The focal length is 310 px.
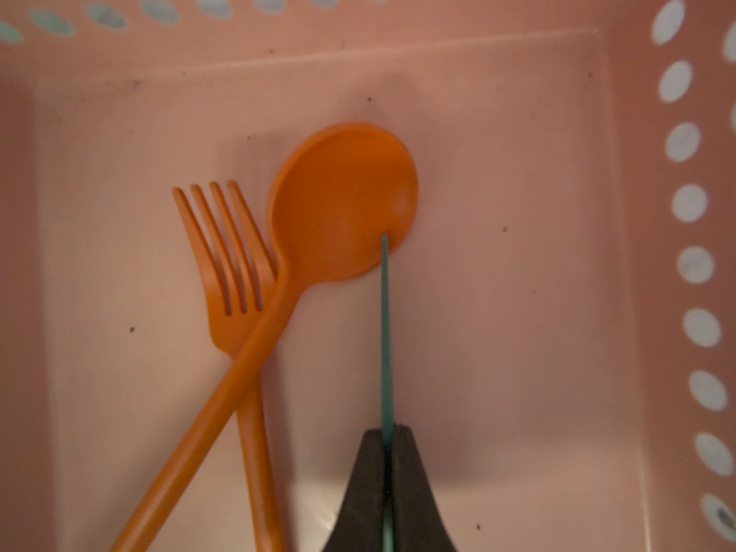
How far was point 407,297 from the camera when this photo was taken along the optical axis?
96mm

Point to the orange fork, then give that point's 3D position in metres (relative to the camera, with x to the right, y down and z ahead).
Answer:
[230, 267], at (-0.041, -0.003, 0.096)

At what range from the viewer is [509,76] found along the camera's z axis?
93 millimetres

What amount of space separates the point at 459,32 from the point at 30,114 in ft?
0.428

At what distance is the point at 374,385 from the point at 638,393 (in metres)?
0.080

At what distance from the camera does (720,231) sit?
7.4 cm

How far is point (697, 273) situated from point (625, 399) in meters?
0.039

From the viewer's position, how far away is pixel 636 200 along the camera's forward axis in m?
0.089

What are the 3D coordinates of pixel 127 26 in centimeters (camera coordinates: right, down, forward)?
(-6.8, -6.7, 9.1)

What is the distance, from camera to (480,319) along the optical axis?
0.310 feet

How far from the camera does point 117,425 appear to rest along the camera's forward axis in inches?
4.07

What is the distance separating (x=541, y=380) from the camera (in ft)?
0.306

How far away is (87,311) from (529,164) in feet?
0.476

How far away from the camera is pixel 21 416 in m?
0.096

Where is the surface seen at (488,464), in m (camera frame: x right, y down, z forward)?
(0.037, 0.054, 0.095)

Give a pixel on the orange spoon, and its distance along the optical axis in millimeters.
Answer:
(345,200), 90 millimeters
